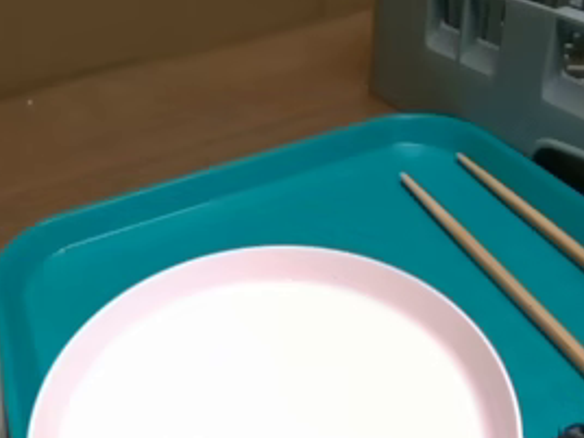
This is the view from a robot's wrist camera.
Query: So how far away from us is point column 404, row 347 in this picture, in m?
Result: 0.314 meters
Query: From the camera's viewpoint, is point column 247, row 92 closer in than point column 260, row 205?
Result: no
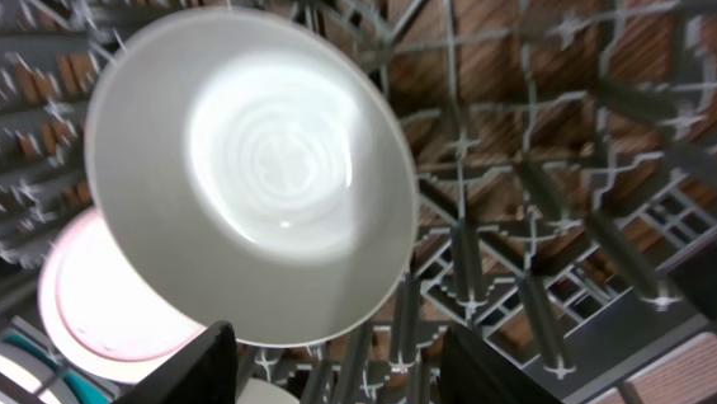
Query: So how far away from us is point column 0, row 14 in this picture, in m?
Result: 0.252 meters
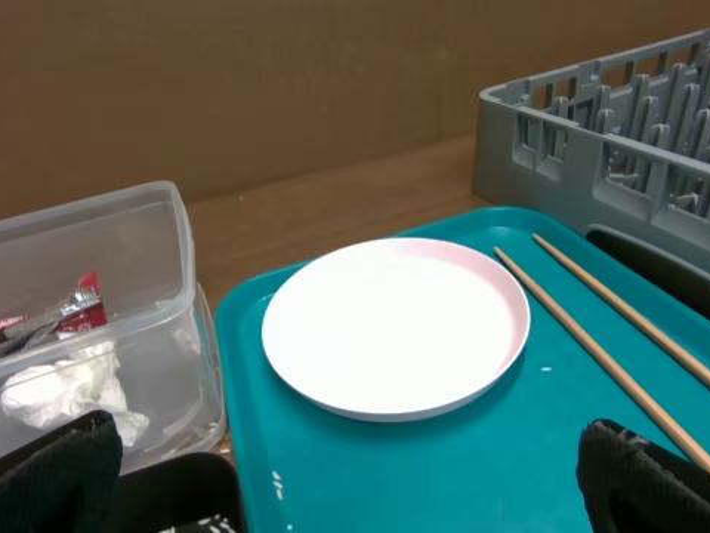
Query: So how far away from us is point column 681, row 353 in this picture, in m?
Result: 0.297 meters
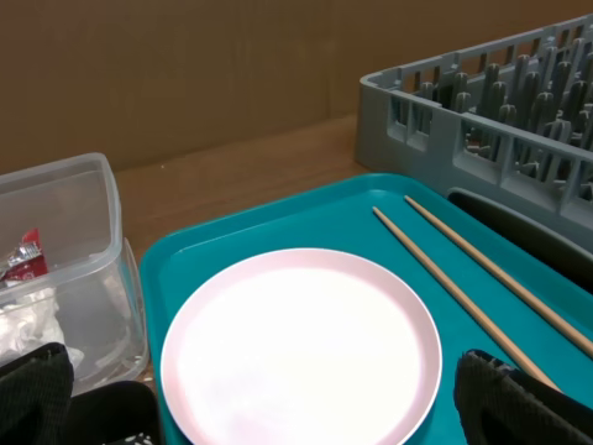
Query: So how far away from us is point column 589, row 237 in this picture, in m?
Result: 0.307 meters
